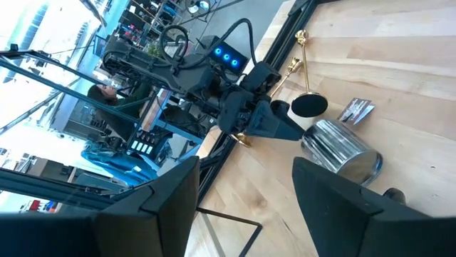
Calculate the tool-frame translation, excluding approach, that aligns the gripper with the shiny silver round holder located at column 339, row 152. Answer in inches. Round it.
right by 6 in and down by 3 in

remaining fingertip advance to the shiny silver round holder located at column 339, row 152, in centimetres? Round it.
approximately 19 cm

